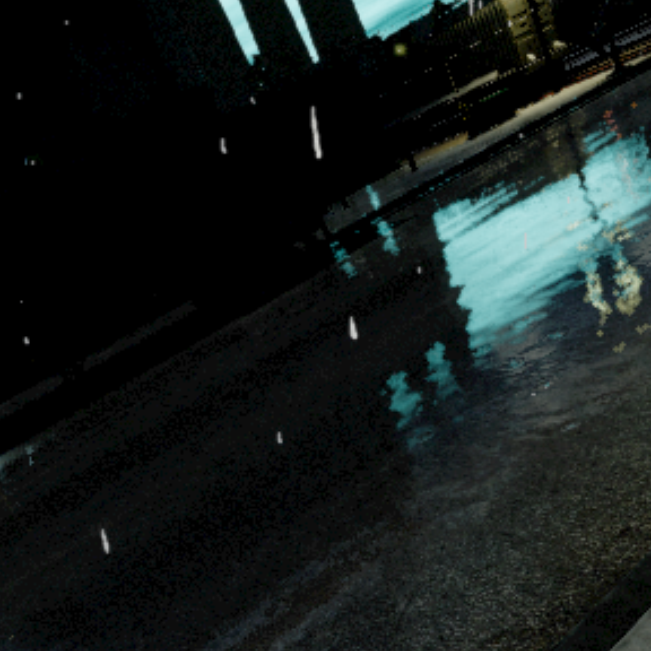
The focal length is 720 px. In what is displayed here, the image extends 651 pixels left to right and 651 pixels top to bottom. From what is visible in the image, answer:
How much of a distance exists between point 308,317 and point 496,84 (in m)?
25.0

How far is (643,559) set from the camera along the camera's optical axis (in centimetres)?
307

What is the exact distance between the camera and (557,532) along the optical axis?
12.0 ft

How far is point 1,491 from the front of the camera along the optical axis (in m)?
10.5

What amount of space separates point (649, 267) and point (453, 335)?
78.8 inches

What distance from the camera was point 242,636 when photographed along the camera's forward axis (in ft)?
13.2

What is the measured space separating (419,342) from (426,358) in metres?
0.65

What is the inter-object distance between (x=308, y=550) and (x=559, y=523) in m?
1.74

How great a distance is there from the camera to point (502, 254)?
10.3 m

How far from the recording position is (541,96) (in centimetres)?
3261

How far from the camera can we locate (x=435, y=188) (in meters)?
21.1

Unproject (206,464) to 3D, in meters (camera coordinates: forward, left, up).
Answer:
(7.42, 1.22, -1.46)

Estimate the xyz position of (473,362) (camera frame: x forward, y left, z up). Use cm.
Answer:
(673, -138, -38)

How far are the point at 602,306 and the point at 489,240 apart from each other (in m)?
5.07

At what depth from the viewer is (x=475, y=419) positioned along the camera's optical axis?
5508 mm

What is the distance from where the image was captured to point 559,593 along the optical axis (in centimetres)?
319

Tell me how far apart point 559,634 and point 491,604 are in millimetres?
444

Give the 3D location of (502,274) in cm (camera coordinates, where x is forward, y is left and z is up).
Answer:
(928, -223, 57)
